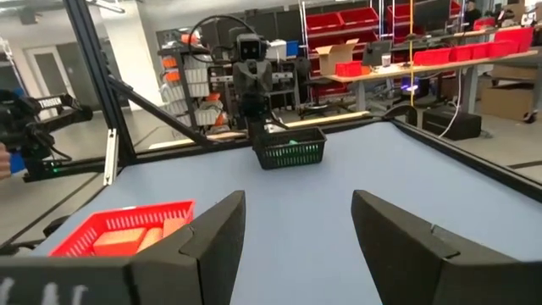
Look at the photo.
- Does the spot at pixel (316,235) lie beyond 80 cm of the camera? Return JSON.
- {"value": false}
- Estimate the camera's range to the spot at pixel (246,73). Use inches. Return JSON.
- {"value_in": 20.8}
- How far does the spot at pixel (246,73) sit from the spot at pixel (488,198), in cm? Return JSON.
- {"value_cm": 43.9}
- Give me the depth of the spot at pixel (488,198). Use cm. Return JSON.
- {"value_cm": 37.4}
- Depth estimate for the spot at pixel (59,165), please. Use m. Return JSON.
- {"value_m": 0.720}
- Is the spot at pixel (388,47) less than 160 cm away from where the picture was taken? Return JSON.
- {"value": false}
